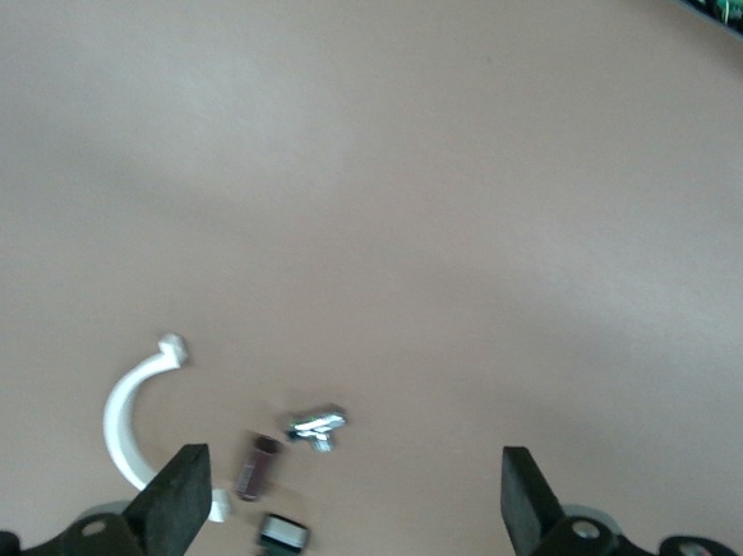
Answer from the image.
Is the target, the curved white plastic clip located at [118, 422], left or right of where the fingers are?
Left
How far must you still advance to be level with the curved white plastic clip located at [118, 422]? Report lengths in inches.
12.9 in
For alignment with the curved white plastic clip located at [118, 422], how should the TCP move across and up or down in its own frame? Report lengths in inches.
10.4 in to the left, then 4.1 in down
